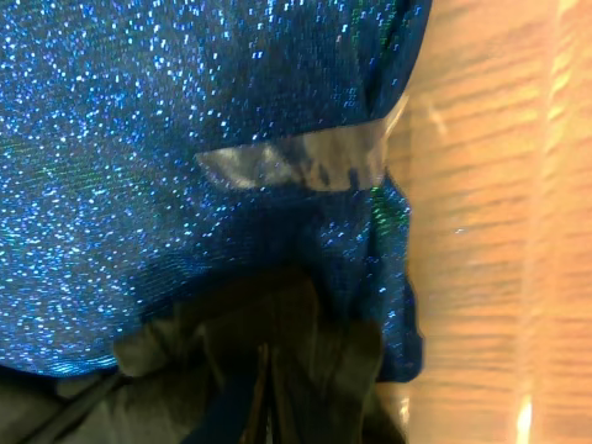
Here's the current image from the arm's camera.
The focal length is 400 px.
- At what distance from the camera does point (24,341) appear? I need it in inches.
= 5.8
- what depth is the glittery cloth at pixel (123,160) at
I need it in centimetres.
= 13.0
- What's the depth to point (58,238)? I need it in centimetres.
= 13.7
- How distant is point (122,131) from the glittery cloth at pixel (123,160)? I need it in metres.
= 0.010
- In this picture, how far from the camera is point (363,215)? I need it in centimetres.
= 13.8
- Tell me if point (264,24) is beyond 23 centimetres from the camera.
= No.
